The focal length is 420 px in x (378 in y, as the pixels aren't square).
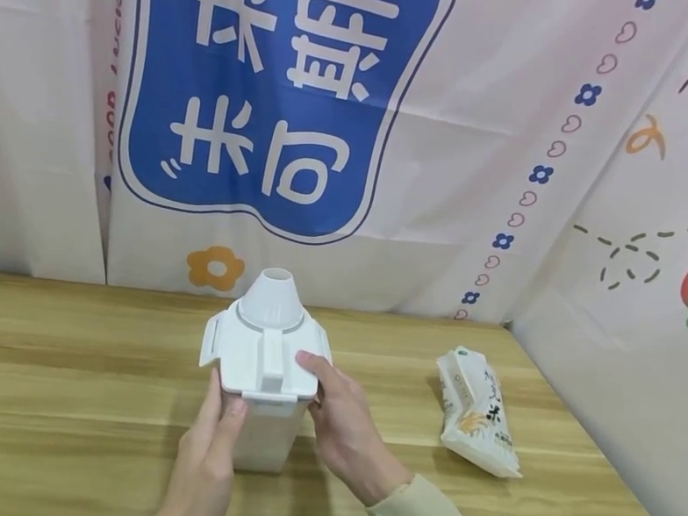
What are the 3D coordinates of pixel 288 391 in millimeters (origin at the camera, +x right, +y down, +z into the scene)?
(-52, 140, 394)

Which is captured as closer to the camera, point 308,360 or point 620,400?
point 308,360

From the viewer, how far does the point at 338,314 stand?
32.20 inches

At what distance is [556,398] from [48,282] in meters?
0.87

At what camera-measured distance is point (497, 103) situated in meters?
0.68

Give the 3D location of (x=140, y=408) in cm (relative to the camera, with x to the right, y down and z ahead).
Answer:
(-25.4, 21.1, 49.7)

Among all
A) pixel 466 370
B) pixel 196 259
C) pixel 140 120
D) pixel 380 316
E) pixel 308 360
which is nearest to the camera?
pixel 308 360

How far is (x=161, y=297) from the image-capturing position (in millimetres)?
701

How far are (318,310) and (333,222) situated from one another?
0.22 meters

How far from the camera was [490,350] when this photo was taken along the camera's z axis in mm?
823

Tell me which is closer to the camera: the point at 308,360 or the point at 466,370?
the point at 308,360

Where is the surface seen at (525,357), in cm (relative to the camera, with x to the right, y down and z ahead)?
(31.7, 19.6, 81.5)

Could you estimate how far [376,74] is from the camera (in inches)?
23.44

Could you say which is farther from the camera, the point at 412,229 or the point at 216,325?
the point at 412,229

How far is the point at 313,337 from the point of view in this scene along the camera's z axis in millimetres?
472

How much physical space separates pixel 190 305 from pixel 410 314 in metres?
0.43

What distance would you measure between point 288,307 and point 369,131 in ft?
1.07

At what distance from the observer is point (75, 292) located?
0.66 m

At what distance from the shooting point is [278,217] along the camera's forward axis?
66.1cm

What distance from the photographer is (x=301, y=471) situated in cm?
49.4

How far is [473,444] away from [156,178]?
0.58 metres

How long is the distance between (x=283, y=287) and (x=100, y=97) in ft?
1.34

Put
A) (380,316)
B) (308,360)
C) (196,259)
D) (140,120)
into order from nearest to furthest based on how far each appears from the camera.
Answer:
(308,360)
(140,120)
(196,259)
(380,316)
